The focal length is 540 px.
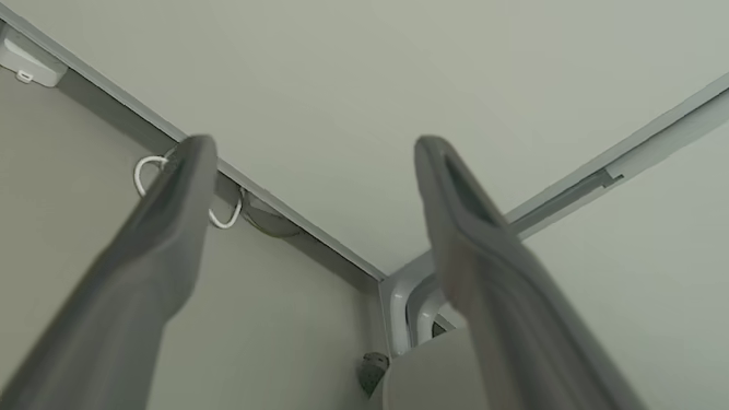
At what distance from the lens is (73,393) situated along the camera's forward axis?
0.06m

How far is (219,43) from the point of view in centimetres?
69.7

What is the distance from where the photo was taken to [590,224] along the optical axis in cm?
95.0

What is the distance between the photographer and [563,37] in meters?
0.71

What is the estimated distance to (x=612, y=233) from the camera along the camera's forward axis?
96.5cm

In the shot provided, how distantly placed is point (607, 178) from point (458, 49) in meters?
0.35

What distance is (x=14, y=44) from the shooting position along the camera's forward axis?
0.69 metres

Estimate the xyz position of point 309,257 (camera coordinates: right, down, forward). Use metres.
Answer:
(-0.101, 0.094, 1.012)

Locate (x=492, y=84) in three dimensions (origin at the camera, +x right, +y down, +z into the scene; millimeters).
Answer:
(184, -173, 760)

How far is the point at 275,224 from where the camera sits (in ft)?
3.19

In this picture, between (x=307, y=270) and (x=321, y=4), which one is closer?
(x=321, y=4)

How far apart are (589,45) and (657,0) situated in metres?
0.10

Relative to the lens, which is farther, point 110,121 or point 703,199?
point 703,199

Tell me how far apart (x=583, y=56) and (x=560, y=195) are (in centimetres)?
25.9

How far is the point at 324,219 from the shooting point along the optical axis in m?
0.93

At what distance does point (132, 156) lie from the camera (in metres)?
0.79

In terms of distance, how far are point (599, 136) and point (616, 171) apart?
0.269 feet

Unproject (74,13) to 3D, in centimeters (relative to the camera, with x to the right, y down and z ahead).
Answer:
(-38.6, -25.2, 65.6)

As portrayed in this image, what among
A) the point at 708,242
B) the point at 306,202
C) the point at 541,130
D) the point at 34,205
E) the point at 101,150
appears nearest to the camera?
the point at 34,205

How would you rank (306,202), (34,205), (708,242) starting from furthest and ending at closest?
(708,242) → (306,202) → (34,205)

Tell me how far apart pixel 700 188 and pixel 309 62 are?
0.67 m

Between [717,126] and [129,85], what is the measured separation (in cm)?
87.7

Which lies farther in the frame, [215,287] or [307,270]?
[307,270]
